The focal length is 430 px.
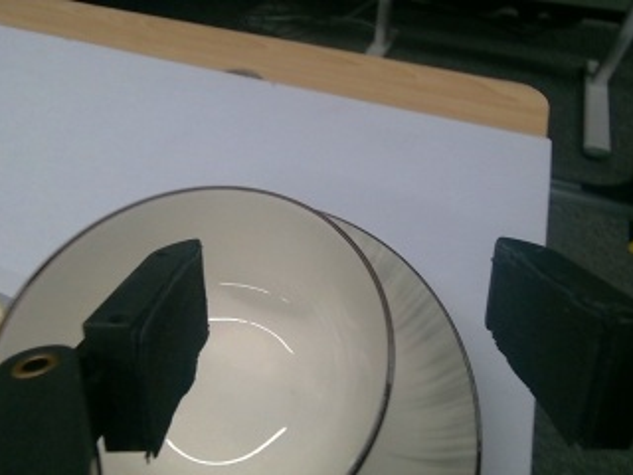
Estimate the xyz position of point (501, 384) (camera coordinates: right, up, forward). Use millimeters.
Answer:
(82, -65, 191)

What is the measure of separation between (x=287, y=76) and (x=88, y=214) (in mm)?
197

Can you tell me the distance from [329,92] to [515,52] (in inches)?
48.92

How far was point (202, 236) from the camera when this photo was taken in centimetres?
16.2

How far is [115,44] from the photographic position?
15.45 inches

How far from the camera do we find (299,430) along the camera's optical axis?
161 mm

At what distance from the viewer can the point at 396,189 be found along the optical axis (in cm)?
25.8

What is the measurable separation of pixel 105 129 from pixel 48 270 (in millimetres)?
194

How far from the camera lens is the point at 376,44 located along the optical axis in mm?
1310

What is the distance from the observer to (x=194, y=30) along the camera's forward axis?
0.408 m

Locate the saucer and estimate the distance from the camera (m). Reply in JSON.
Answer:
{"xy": [432, 357], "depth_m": 0.170}

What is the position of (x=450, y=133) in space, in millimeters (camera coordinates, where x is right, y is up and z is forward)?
(88, 69, 286)

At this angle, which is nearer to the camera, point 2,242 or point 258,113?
point 2,242

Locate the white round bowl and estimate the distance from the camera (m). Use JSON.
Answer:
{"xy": [285, 327], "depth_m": 0.186}

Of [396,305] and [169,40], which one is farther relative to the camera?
[169,40]

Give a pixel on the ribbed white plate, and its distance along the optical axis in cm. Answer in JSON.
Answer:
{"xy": [432, 327], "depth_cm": 17.5}

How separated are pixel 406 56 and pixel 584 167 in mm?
601

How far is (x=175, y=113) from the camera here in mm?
305

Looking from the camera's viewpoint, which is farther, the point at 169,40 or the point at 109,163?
the point at 169,40

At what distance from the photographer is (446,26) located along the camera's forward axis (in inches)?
56.25
